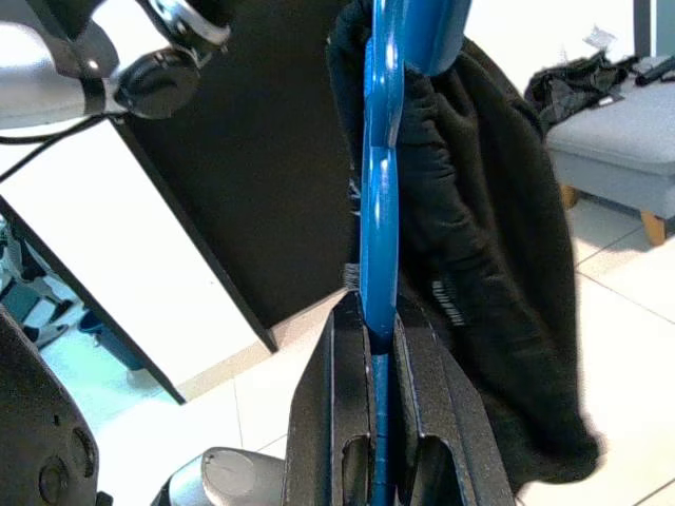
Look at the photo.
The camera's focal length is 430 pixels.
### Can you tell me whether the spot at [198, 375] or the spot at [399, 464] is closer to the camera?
spot at [399, 464]

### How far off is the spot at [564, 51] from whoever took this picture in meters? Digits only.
1.032

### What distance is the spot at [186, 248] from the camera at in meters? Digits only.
1.030

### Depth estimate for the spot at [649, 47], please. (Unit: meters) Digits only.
1.029

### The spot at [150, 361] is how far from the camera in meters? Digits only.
1.080

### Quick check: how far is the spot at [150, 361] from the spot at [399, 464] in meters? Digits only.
1.154

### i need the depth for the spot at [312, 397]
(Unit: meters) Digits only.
0.071

